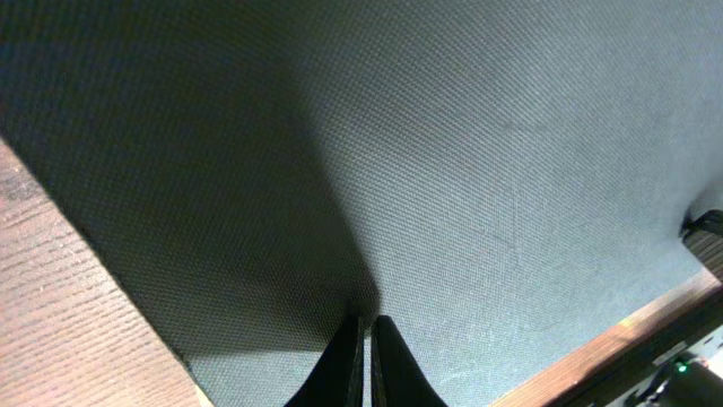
Say whether the surface at (346, 59) sits closer to the lens than the surface at (3, 317) does.
Answer: yes
Camera distance of the surface at (423, 60)?
Answer: about 0.072 meters
Camera-to-surface at (493, 202) range?
Answer: about 0.097 meters
What's the distance between the surface at (346, 59) and the surface at (606, 114)?
Answer: about 0.080 meters
Compare the depth of the surface at (162, 254) and the surface at (606, 114). Which is farther?
Answer: the surface at (606, 114)
Are the camera and the surface at (147, 239) separated by more than 0.035 meters?
Answer: yes
